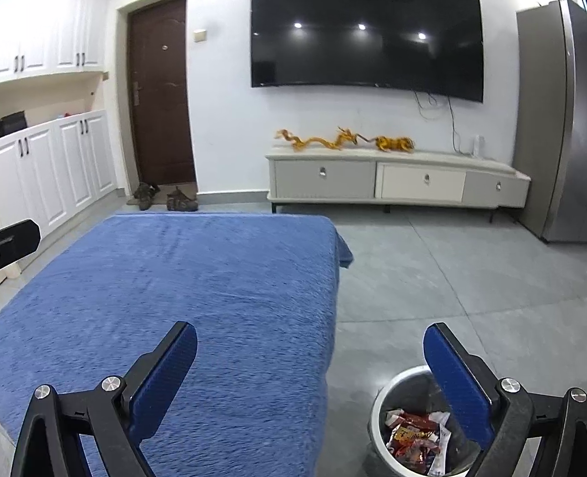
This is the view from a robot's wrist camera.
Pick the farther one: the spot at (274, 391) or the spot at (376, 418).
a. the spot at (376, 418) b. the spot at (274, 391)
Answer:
a
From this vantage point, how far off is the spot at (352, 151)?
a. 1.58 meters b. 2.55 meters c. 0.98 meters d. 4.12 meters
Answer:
a
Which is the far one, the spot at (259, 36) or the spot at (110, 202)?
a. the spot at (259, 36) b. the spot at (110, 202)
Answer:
b
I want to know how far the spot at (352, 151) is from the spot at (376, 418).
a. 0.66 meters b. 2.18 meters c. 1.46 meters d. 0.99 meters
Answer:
c
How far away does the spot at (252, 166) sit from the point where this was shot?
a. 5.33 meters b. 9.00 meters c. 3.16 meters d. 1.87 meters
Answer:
d
